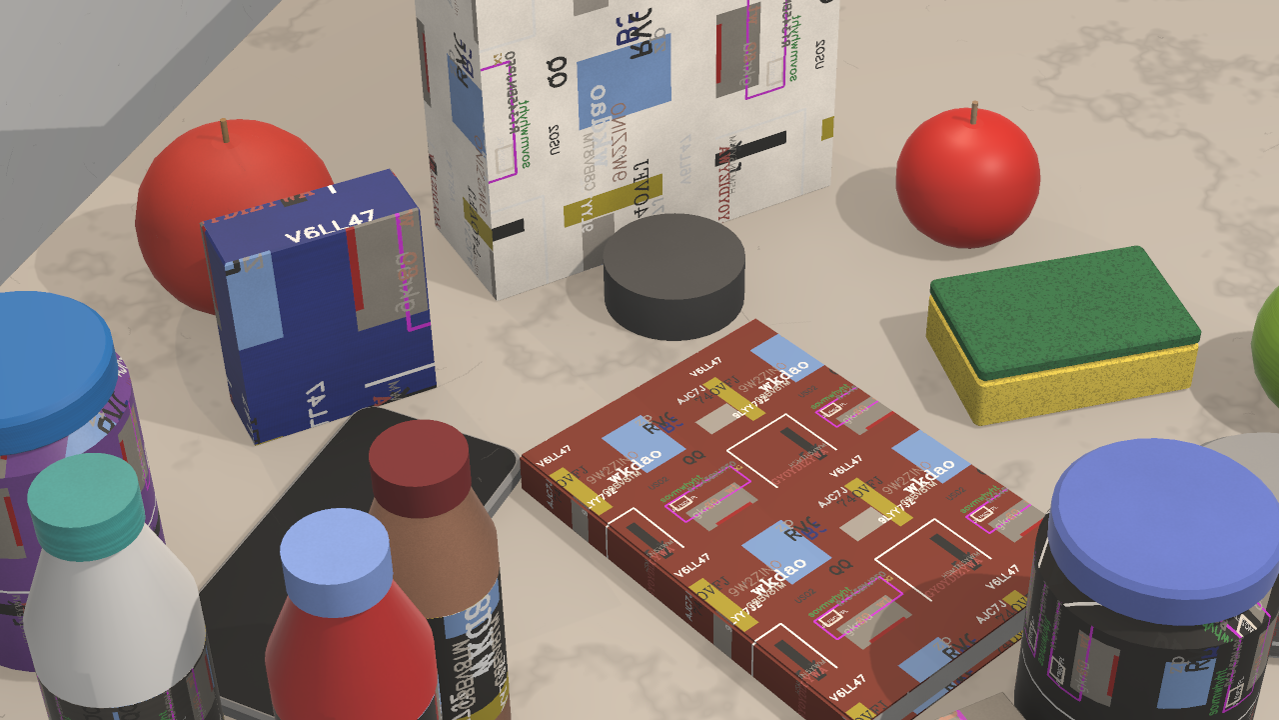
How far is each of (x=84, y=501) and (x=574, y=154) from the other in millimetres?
334

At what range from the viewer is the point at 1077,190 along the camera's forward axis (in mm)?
969

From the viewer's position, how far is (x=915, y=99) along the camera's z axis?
102.6cm

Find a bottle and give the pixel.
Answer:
(445, 560)

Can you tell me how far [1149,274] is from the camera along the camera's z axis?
2.868ft

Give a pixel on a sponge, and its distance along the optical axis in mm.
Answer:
[1061, 335], 846 mm

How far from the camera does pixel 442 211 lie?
939 millimetres

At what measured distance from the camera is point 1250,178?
3.196 feet

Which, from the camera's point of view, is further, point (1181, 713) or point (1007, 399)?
point (1007, 399)

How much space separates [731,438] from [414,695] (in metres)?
0.23

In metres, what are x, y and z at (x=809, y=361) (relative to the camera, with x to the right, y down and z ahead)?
(0.066, 0.001, 0.857)

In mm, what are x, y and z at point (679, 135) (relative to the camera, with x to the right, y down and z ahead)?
(17, -93, 912)

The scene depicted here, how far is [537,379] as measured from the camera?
0.88 meters

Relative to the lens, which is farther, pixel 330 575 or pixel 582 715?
pixel 582 715

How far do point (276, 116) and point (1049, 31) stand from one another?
37.2 cm

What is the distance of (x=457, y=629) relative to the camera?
26.96 inches

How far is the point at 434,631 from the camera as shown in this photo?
2.240 feet

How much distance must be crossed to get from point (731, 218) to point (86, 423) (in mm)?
339

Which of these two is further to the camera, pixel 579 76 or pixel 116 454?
pixel 579 76
